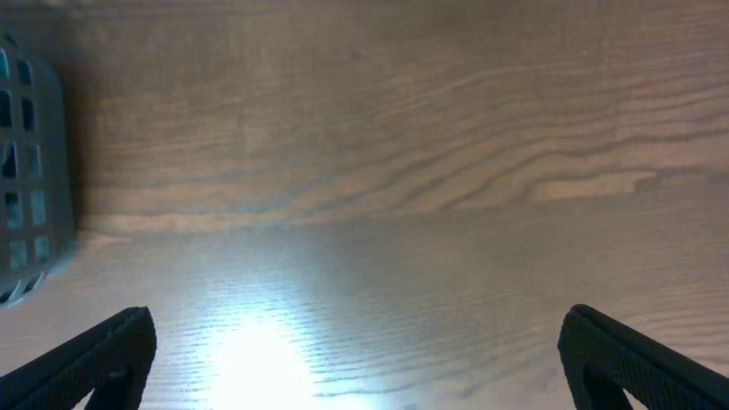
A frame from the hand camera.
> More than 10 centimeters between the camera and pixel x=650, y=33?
Yes
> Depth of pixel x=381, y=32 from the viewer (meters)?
Roughly 0.329 meters
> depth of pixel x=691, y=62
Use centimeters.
Roughly 33.3 centimeters
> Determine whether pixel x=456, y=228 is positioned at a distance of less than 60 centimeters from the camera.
Yes
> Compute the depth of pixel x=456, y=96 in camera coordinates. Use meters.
Roughly 0.333 meters
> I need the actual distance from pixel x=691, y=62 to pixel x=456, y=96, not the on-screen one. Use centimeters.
Roughly 21.7 centimeters
